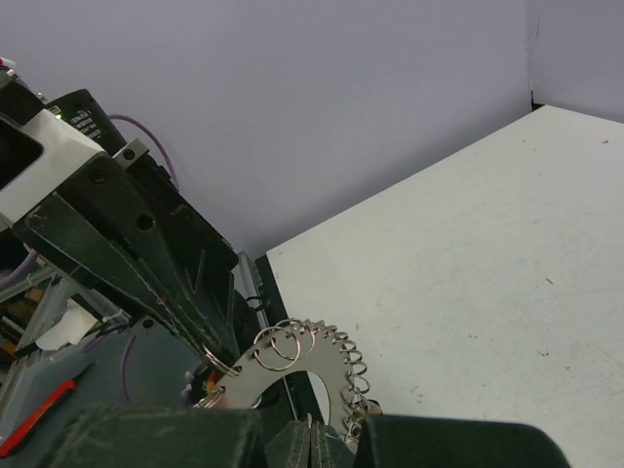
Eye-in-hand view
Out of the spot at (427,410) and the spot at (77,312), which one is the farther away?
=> The spot at (77,312).
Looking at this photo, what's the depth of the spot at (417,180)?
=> 78.9 cm.
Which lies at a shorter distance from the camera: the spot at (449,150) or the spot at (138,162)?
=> The spot at (138,162).
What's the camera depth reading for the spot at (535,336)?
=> 44.2 cm.
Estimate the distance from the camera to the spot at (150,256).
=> 17.6 cm.
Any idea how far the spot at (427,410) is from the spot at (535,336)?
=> 15.3 cm.
